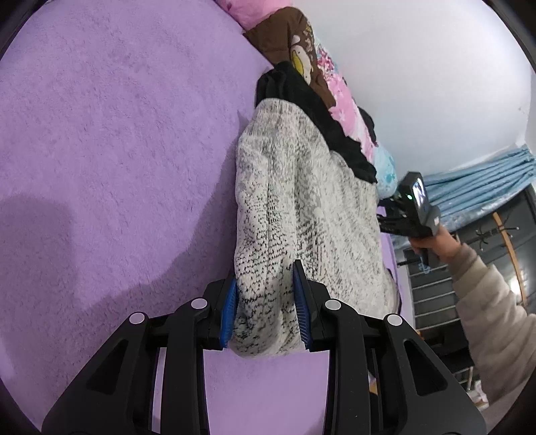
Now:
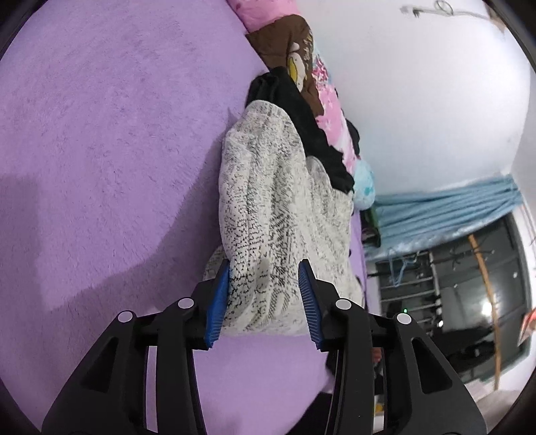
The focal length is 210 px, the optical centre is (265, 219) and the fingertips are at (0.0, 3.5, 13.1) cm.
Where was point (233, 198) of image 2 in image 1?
[252, 207]
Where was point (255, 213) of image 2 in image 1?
[278, 222]
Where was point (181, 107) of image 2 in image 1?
[184, 118]
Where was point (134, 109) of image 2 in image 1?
[131, 129]
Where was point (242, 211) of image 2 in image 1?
[262, 221]
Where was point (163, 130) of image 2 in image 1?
[167, 146]
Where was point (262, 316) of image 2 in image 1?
[295, 336]
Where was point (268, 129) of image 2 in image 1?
[282, 129]
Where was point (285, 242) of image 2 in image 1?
[315, 252]
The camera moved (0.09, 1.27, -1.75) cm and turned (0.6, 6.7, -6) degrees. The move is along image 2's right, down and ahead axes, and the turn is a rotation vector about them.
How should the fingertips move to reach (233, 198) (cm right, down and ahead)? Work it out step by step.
Same point in image 1: (252, 207)
Lens distortion: small
With the camera's turn undone = (252, 207) rotated by (-0.6, -6.7, 6) degrees = (228, 206)
Disparity in y = 206 - 198 = 8 px, too small to triangulate
Estimated depth ≈ 16.1 cm
Right of the camera = (x - centre x) · depth / focal length = (233 - 265) · 16.1 / 210 = -2.5 cm
Down from the camera = (y - centre y) · depth / focal length = (198 - 219) · 16.1 / 210 = -1.6 cm
From the fingertips = (right, down, depth) - fingertips = (-2.5, -1.6, 16.1) - (0.0, 3.5, 13.1) = (-2.5, -5.1, 3.0) cm
Would the fingertips close on that exact spot? no
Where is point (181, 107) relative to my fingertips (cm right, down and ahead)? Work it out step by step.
Same point in image 1: (184, 118)
Lens distortion: too large to triangulate
Estimated depth ≈ 17.9 cm
Right of the camera ≈ -8.5 cm
Down from the camera ≈ -11.4 cm
From the fingertips = (right, down, depth) - fingertips = (-8.5, -11.4, 17.9) - (0.0, 3.5, 13.1) = (-8.5, -14.9, 4.8) cm
Would the fingertips close on that exact spot? no
